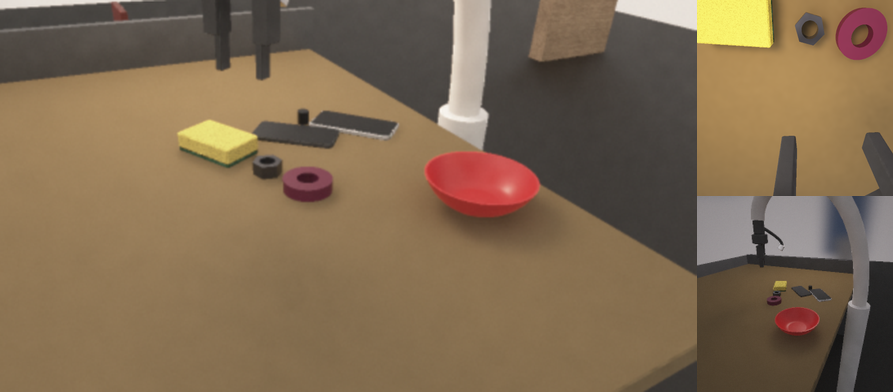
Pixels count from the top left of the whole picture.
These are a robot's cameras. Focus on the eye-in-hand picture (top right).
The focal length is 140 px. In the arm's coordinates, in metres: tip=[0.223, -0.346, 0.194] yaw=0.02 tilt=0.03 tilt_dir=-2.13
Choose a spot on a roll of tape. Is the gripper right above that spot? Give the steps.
Roll of tape: pixel (872, 38)
Spot straight below the gripper: (814, 63)
Error right in the picture ≈ 0.085 m
Error up in the picture ≈ 0.042 m
Picture right, in the arm's axes = (cos(yaw), sin(yaw)) = (cos(0.02), sin(0.02)) = (1.000, 0.020)
Picture up, in the arm's axes = (-sin(yaw), cos(yaw)) = (-0.020, 1.000)
Move = error right · picture right + error up · picture up = 0.085 · (1.000, 0.020) + 0.042 · (-0.020, 1.000) = (0.084, 0.044) m
Target = tip + move = (0.223, -0.346) + (0.084, 0.044) = (0.307, -0.302) m
Distance to move = √(0.084² + 0.044²) = 0.095 m
Lined up (within 0.02 m)? 0.095 ≥ 0.02, so no
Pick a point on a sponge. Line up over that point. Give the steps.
Sponge: pixel (731, 22)
Spot straight below the gripper: (814, 63)
Error right in the picture ≈ -0.113 m
Error up in the picture ≈ 0.072 m
Picture right, in the arm's axes = (cos(yaw), sin(yaw)) = (cos(0.02), sin(0.02)) = (1.000, 0.020)
Picture up, in the arm's axes = (-sin(yaw), cos(yaw)) = (-0.020, 1.000)
Move = error right · picture right + error up · picture up = -0.113 · (1.000, 0.020) + 0.072 · (-0.020, 1.000) = (-0.114, 0.070) m
Target = tip + move = (0.223, -0.346) + (-0.114, 0.070) = (0.109, -0.276) m
Distance to move = √((-0.114)² + 0.070²) = 0.134 m
Lined up before moving (within 0.02 m)? 0.134 ≥ 0.02, so no
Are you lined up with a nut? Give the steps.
Nut: pixel (813, 38)
Spot straight below the gripper: (814, 63)
Error right in the picture ≈ -0.003 m
Error up in the picture ≈ 0.046 m
Picture right, in the arm's axes = (cos(yaw), sin(yaw)) = (cos(0.02), sin(0.02)) = (1.000, 0.020)
Picture up, in the arm's axes = (-sin(yaw), cos(yaw)) = (-0.020, 1.000)
Move = error right · picture right + error up · picture up = -0.003 · (1.000, 0.020) + 0.046 · (-0.020, 1.000) = (-0.004, 0.046) m
Target = tip + move = (0.223, -0.346) + (-0.004, 0.046) = (0.219, -0.300) m
Distance to move = √((-0.004)² + 0.046²) = 0.046 m
Lined up (within 0.02 m)? 0.046 ≥ 0.02, so no
